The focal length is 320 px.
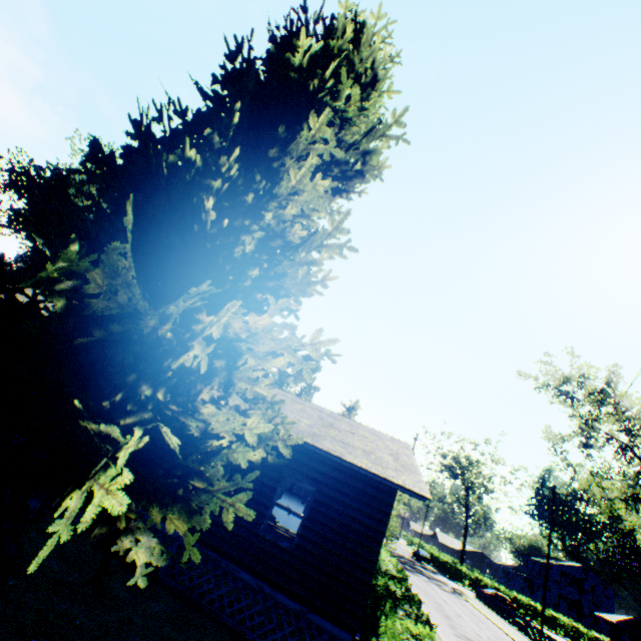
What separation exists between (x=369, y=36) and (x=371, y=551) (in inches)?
621

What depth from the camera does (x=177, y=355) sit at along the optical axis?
525cm

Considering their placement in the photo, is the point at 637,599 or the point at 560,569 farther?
the point at 637,599

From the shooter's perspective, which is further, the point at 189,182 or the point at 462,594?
the point at 462,594

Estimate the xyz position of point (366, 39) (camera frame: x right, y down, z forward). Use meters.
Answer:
(1.55, -9.55, 10.90)

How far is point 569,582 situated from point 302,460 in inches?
3046

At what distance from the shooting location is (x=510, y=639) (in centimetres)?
2408

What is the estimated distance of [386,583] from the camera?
1013cm

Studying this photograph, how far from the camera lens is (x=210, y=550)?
8539 mm

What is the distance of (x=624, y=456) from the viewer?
18453 mm

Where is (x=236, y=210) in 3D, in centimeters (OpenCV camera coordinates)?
(-193, -253, 739)

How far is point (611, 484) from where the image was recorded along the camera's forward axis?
21.8 metres

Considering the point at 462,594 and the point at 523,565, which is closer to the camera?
the point at 462,594

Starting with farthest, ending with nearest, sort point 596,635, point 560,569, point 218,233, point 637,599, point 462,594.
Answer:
point 637,599
point 560,569
point 596,635
point 462,594
point 218,233

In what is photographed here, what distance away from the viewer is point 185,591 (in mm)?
8203

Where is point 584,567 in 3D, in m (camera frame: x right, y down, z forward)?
(47.35, 44.29, 57.50)

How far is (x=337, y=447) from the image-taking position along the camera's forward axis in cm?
902

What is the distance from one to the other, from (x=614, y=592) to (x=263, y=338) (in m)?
85.3

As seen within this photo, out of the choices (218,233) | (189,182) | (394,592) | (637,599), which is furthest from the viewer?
(637,599)

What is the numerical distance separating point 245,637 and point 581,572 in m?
78.6

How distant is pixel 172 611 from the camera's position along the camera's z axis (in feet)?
24.1

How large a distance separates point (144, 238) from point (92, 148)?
189cm

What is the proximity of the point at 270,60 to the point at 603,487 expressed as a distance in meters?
33.5
